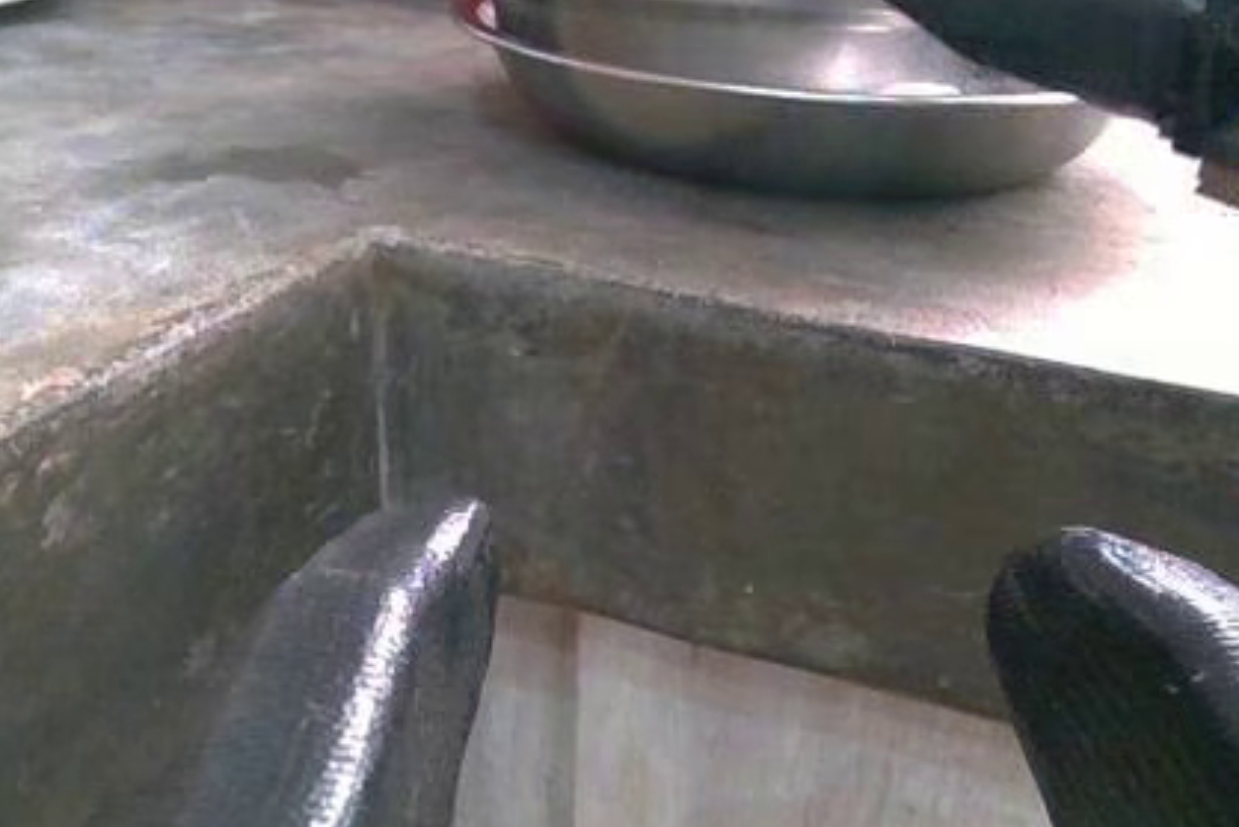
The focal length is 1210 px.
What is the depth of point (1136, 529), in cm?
20.9
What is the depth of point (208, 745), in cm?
6.4
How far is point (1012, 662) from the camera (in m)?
0.101
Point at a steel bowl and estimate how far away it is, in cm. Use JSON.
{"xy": [926, 140], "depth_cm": 25.6}
